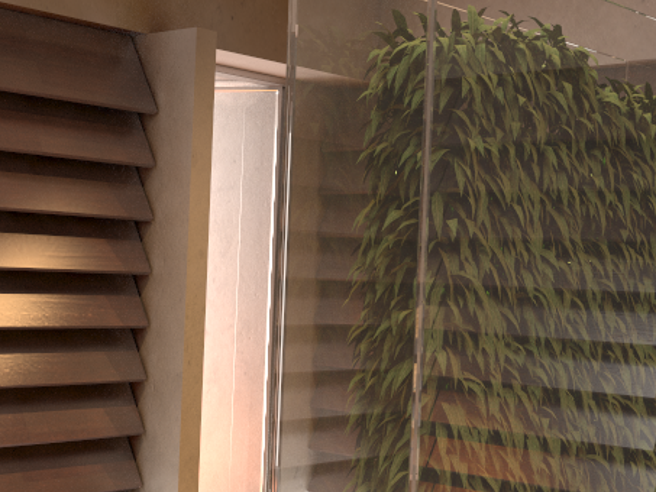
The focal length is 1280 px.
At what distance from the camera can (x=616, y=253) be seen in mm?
2994

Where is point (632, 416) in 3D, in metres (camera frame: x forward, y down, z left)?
(3.07, 0.40, -0.72)

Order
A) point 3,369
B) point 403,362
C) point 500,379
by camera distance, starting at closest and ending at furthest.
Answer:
point 403,362, point 500,379, point 3,369

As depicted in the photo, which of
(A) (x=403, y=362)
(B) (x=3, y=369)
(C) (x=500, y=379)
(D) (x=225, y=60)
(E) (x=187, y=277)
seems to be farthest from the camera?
(D) (x=225, y=60)

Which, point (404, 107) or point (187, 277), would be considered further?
point (187, 277)

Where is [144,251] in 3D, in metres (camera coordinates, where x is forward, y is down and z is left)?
(4.55, 0.02, 0.66)

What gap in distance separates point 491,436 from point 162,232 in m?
2.14

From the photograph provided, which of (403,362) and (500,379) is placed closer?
(403,362)

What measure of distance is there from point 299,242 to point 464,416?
1.56 feet

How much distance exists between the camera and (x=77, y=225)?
436 cm

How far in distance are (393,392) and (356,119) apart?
534 millimetres

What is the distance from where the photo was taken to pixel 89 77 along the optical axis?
14.3 ft

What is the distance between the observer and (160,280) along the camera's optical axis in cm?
449

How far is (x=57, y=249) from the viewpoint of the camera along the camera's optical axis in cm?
423

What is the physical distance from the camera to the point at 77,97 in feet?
13.9

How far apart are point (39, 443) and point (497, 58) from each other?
7.45 feet

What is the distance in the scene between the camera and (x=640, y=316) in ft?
10.2

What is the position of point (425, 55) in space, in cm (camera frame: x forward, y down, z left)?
(241, -35, -18)

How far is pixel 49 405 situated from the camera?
167 inches

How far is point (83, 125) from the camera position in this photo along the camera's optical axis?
4346mm

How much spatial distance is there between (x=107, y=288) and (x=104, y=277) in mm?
46

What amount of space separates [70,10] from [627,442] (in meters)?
2.37

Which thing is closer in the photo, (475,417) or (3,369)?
(475,417)
